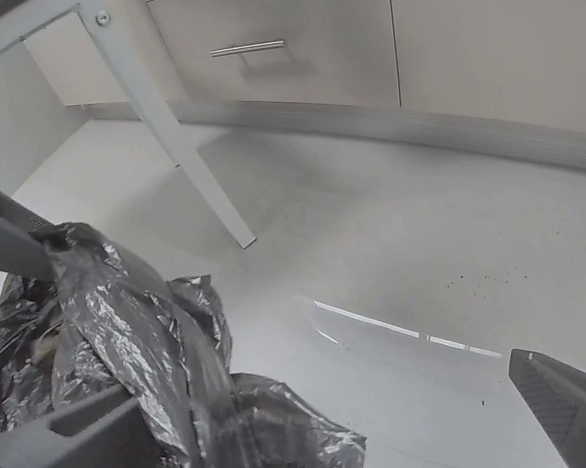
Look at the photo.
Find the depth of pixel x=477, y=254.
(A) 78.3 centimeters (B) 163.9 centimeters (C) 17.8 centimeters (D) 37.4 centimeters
(D) 37.4 centimeters
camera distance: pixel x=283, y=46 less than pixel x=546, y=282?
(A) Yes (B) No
(B) No
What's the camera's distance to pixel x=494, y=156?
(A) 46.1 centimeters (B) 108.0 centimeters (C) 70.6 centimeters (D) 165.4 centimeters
(A) 46.1 centimeters
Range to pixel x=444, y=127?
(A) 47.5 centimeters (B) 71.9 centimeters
(A) 47.5 centimeters
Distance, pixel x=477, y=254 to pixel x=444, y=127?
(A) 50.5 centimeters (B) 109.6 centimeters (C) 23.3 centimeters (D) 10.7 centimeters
(C) 23.3 centimeters
